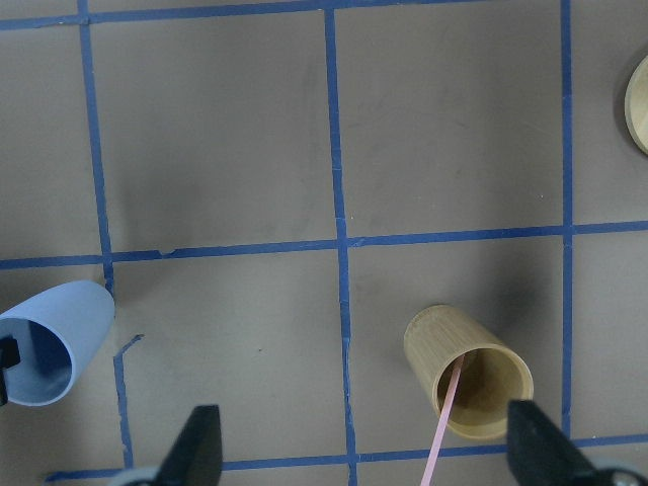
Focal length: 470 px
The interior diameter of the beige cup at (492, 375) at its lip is 3 inches.
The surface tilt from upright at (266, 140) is 90°.
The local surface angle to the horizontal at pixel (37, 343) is 76°.
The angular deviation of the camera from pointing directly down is 7°.
